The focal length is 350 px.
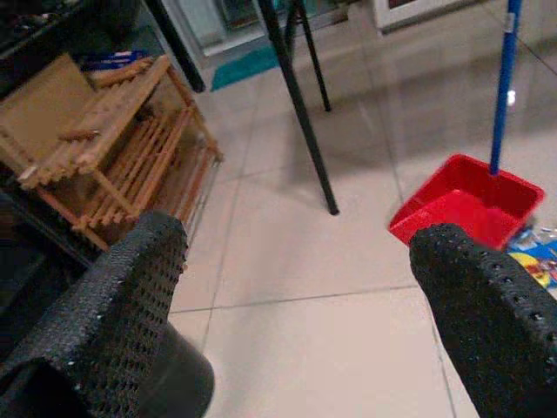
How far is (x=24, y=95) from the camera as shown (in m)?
1.03

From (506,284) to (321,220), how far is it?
3.298ft

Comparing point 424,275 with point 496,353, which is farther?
point 424,275

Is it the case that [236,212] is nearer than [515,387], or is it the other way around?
[515,387]

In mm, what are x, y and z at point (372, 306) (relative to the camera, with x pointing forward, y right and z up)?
(839, 227, -249)

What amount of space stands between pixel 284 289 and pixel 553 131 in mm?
882

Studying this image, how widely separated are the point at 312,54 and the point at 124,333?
1.36 meters

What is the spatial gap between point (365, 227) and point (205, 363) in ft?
1.82

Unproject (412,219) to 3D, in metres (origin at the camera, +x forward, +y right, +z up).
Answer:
(0.949, 0.364, -0.043)

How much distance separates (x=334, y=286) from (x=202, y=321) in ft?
1.26

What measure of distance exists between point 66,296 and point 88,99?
4.650ft

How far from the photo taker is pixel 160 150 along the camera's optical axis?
4.104 feet

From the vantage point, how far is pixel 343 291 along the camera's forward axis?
0.89 metres

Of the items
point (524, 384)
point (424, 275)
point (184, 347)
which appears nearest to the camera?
point (524, 384)

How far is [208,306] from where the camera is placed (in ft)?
3.28

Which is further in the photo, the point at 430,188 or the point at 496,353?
the point at 430,188

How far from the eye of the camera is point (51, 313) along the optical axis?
0.201 feet

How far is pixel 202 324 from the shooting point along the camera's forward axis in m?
0.97

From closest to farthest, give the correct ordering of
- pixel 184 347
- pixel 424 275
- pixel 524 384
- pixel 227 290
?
pixel 524 384 → pixel 424 275 → pixel 184 347 → pixel 227 290

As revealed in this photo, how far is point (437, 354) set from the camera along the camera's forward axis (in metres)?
0.72

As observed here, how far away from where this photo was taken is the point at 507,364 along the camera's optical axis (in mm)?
65

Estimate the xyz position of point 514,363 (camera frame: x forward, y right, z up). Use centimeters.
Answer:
(6.3, 4.3, -2.9)

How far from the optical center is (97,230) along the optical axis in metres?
1.12
